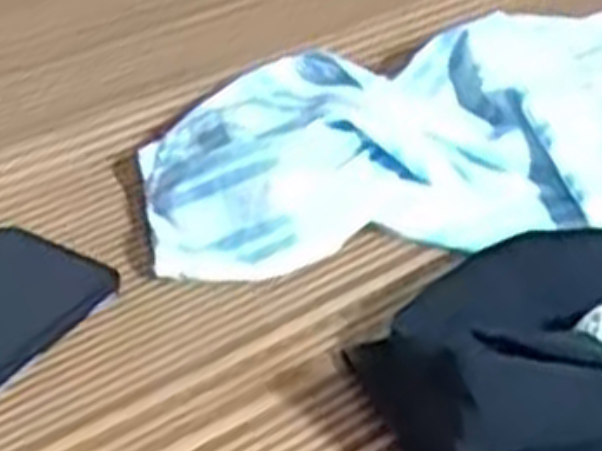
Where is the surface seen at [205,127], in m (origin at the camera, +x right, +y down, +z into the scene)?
(-0.053, -0.054, 0.754)

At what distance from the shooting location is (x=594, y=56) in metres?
0.904

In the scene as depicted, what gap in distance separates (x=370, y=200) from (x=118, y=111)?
18.8 centimetres

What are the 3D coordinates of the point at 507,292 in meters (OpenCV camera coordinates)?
(0.097, 0.031, 0.655)

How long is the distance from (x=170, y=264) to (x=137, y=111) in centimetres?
15.8

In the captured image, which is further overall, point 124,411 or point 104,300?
point 104,300

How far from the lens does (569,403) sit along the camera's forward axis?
0.557 meters

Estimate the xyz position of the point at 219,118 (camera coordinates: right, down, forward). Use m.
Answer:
(-0.045, -0.059, 0.759)

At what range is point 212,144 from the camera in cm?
73.9

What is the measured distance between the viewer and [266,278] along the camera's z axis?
707 millimetres

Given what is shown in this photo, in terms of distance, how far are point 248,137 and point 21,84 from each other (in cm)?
20.3

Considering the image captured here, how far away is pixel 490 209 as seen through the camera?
776 mm

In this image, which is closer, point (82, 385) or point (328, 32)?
point (82, 385)

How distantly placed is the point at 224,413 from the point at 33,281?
125 millimetres

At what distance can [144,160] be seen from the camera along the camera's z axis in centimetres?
77.6

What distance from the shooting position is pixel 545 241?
2.250 feet

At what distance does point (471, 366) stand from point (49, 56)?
0.451m

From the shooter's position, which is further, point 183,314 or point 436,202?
point 436,202

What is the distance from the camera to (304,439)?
61.3cm

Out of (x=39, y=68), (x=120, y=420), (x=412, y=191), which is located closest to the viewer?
(x=120, y=420)

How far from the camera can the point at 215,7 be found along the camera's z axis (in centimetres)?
96.1

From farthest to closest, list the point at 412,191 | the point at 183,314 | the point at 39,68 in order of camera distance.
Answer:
the point at 39,68 → the point at 412,191 → the point at 183,314

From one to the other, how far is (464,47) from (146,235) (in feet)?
0.855
